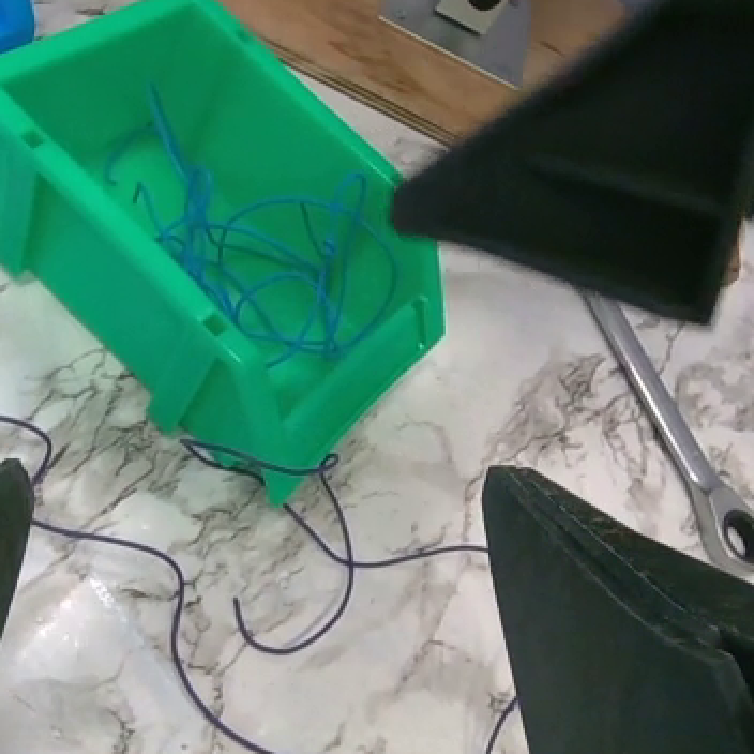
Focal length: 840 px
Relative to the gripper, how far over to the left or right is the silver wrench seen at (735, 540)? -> Maybe 23.2 cm right.
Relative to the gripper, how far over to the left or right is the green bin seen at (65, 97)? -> Maybe 8.3 cm left.
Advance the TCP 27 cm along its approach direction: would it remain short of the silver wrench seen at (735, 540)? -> No
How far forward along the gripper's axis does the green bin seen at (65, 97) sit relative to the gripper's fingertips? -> I'd say 21.1 cm.
